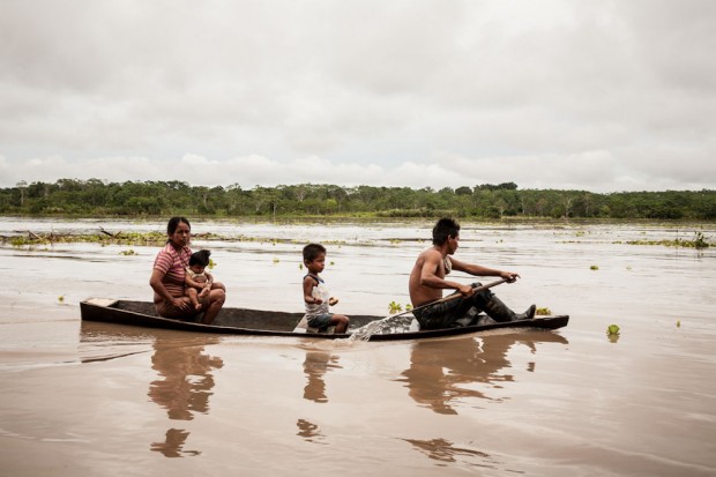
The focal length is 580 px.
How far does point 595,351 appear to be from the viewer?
297 inches

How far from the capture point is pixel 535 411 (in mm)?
5027

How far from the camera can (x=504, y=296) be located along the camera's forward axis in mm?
13445

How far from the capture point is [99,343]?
7.78 m

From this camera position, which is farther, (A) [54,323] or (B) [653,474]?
(A) [54,323]

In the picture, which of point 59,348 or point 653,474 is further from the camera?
point 59,348

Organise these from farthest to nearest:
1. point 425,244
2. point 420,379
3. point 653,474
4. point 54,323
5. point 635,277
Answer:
point 425,244, point 635,277, point 54,323, point 420,379, point 653,474

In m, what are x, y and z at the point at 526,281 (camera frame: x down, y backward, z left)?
(1.18, -15.93, -4.65)

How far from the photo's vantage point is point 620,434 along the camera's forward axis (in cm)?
450

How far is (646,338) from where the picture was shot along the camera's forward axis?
8391 millimetres

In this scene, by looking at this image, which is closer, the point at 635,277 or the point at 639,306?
the point at 639,306

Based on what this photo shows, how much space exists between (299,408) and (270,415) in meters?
0.30

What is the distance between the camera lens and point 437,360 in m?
6.88

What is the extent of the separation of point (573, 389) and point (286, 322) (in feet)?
15.8

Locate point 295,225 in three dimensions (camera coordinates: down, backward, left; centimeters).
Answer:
(-146, -6619, 724)

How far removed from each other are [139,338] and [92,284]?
24.1 feet

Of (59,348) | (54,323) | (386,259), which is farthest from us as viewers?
(386,259)

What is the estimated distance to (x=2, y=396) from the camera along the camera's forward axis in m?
5.20

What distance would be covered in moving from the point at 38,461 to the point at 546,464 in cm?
339

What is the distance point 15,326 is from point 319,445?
6.87 metres

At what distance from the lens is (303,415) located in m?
4.85

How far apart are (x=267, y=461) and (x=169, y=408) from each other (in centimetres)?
145

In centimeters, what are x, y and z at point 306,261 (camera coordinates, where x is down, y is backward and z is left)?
(32, -800, 71)
